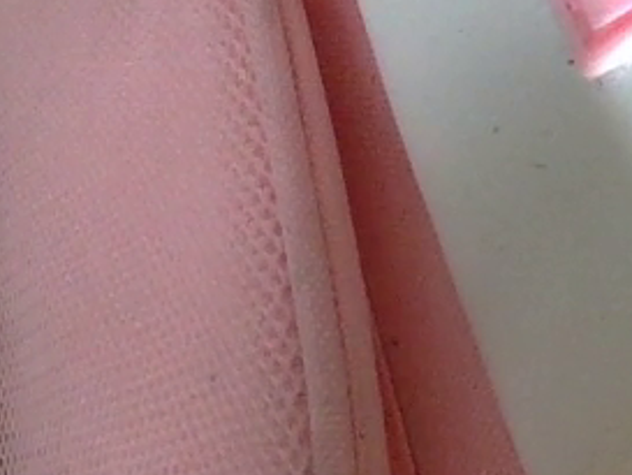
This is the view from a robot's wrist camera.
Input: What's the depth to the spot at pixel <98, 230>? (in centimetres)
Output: Depth: 12.2 cm.
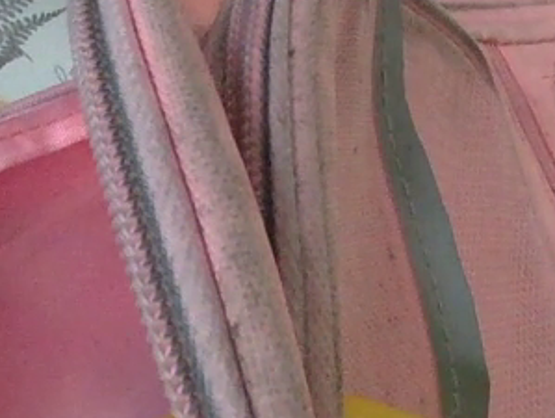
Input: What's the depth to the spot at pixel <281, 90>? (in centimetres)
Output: Depth: 8.6 cm.
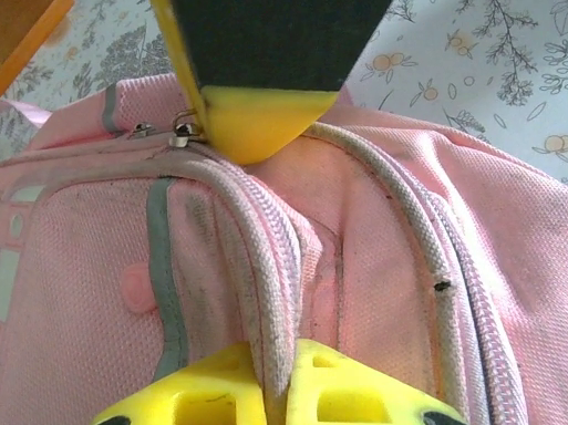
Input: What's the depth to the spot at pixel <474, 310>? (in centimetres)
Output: Depth: 9.5 cm.
